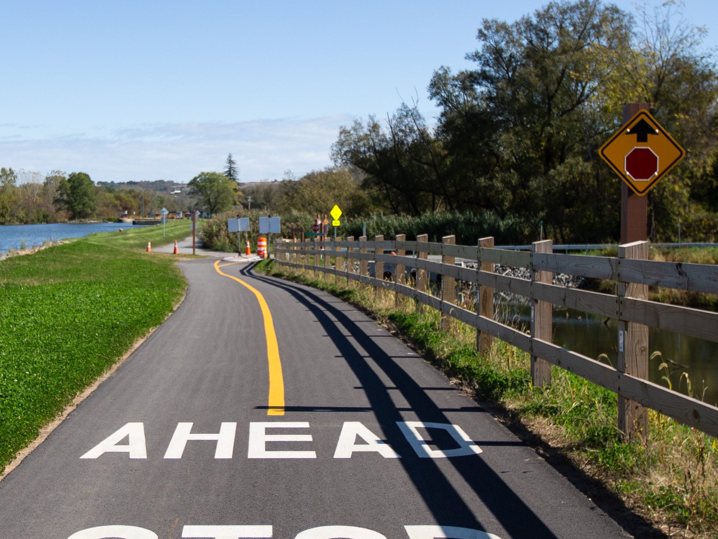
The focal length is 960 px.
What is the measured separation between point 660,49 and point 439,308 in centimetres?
4290

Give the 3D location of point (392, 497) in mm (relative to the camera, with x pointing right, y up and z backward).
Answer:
(190, -1438, -6207)

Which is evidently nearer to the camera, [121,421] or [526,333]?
[121,421]

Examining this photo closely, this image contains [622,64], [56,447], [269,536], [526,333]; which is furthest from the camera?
[622,64]

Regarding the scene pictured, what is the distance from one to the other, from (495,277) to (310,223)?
66709mm

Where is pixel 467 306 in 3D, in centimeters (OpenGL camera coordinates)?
(156, -53, -1454)

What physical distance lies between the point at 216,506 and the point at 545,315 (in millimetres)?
4860

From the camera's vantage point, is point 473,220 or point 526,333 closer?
point 526,333

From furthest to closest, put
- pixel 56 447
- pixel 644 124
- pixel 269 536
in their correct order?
pixel 644 124, pixel 56 447, pixel 269 536

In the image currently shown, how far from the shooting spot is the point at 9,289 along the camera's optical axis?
22915 mm

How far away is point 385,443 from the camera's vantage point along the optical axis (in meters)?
7.76

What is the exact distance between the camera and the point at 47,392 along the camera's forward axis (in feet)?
30.2

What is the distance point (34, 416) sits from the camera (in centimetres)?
831

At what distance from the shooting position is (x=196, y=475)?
6675 millimetres

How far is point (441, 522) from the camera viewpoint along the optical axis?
573 centimetres

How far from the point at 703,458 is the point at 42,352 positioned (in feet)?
25.5

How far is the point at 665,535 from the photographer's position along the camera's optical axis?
5.64 metres

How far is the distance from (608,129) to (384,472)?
162 feet

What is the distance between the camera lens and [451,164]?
60390 millimetres

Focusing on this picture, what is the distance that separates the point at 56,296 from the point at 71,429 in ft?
41.4

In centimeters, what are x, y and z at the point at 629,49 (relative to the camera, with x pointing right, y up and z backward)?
(1442, 1193, -5364)

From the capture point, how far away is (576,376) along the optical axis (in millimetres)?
9379

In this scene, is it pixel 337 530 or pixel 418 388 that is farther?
pixel 418 388
